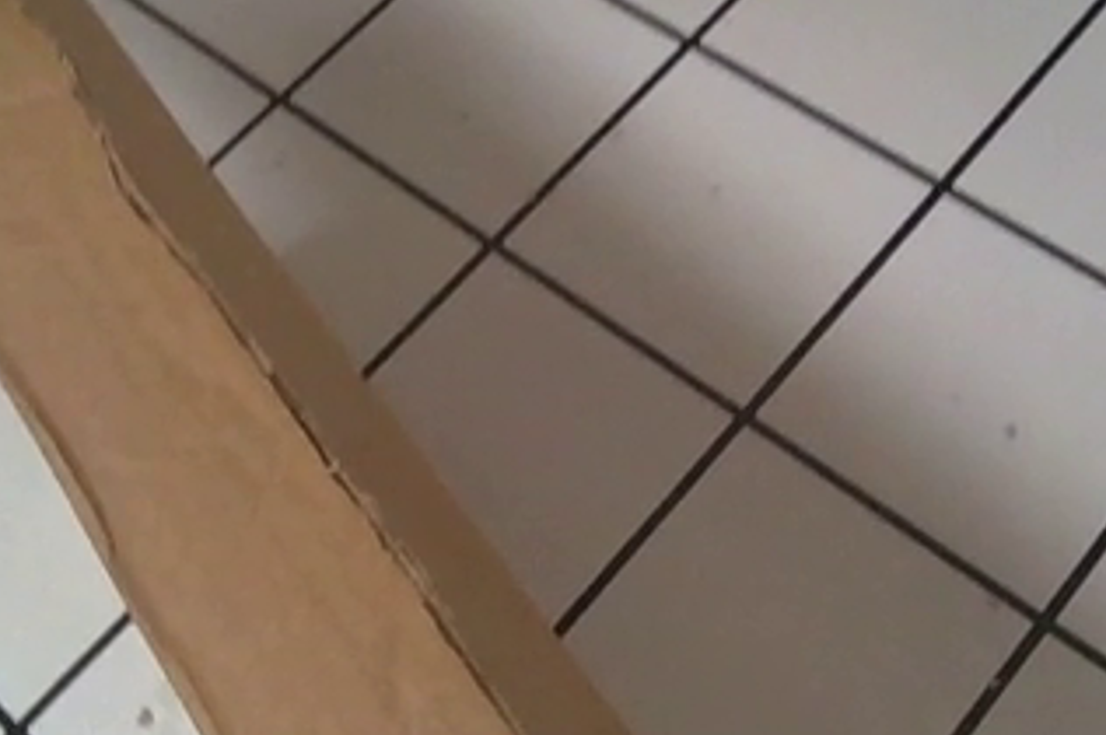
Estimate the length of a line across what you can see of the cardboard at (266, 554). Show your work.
Real size ≈ 5.2 cm
Opposite edges: (146, 631), (417, 458)
Size in the image = √((417 - 146)² + (631 - 458)²) = 322 px
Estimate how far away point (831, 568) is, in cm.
37.8
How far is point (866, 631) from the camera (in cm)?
36.9
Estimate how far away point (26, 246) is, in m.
0.261
